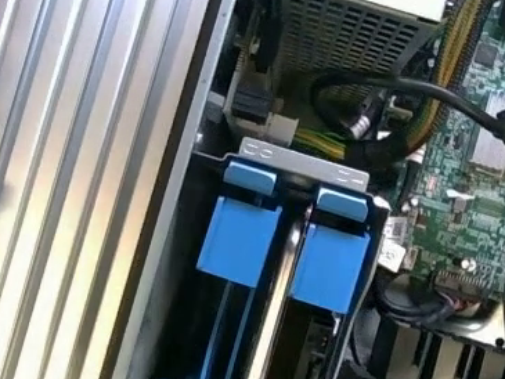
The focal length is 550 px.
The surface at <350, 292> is 15.6 cm above the table.
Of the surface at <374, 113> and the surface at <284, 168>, the surface at <374, 113> is lower.
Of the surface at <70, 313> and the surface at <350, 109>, the surface at <70, 313> is lower.
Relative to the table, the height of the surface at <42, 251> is 0.0 cm.
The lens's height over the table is 34.0 cm.
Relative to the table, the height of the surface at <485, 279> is 1.8 cm.
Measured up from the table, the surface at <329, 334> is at 15.2 cm.
